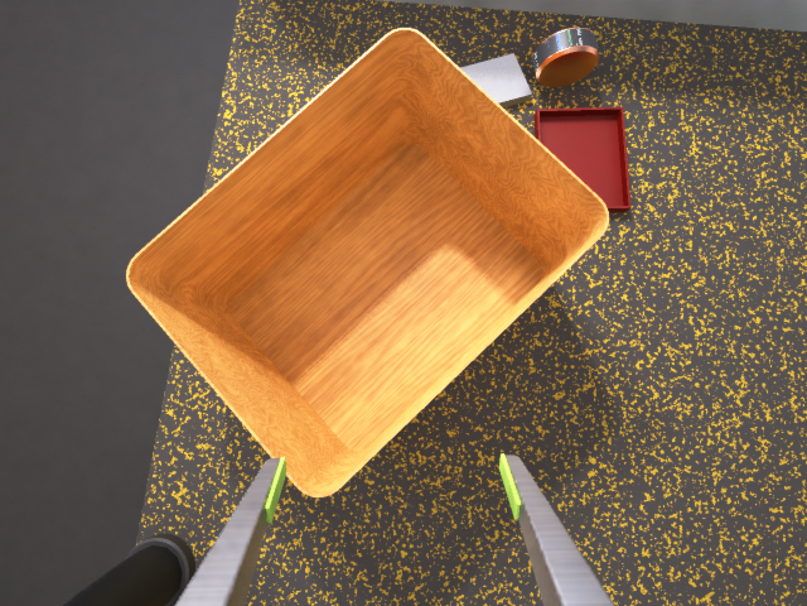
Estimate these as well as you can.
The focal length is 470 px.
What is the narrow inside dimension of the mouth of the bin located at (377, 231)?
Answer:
28.0 cm.
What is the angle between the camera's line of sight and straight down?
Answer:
9°.
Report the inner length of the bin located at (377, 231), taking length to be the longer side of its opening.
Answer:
36.6 cm.
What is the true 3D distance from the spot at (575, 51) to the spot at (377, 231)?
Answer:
35.2 cm.
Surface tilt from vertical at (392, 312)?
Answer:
90°.
